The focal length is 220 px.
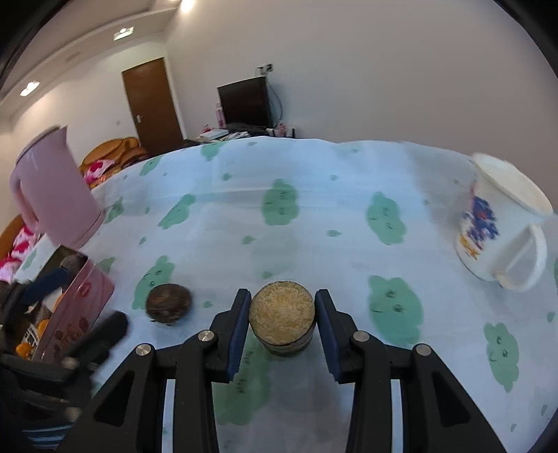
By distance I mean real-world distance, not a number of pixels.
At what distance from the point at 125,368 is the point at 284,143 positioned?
0.278m

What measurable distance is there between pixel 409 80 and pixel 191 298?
1215 millimetres

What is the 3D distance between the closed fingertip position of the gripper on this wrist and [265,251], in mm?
78

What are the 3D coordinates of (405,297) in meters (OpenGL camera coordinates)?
(0.096, -0.045, -0.143)

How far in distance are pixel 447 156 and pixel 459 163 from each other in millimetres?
20

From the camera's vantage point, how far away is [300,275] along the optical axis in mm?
176

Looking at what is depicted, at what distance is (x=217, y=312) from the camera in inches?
6.21

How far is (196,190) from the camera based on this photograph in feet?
0.929

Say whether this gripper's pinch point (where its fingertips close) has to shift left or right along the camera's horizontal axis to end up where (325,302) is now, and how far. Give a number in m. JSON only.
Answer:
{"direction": "right", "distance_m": 0.021}

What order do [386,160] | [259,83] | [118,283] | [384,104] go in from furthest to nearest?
[259,83], [384,104], [386,160], [118,283]

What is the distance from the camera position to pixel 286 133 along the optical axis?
1404 millimetres

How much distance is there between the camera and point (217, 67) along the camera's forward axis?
5.612 ft

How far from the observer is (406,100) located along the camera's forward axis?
0.777m

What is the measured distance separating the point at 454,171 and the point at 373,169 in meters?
0.117

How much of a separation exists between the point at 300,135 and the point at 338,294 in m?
1.580

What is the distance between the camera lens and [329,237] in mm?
206

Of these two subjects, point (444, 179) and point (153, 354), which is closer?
point (153, 354)

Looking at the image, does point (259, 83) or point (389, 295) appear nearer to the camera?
point (389, 295)

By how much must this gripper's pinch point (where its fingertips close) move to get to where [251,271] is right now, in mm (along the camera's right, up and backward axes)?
(-28, 9, -56)

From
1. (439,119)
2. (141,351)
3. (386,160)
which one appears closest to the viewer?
(141,351)

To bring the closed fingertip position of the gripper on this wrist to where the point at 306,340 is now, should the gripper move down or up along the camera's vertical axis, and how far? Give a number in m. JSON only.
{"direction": "down", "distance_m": 0.019}

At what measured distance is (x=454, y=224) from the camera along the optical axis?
7.48 inches

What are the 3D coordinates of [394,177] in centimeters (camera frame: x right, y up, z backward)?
(13.2, 7.4, -21.9)

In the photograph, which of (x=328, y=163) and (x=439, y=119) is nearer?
(x=328, y=163)

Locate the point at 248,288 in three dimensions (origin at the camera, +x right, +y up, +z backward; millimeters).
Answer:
(-27, -40, -173)

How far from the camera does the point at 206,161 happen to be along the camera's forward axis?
0.284 metres

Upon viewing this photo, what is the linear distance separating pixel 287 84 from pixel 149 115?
3251mm
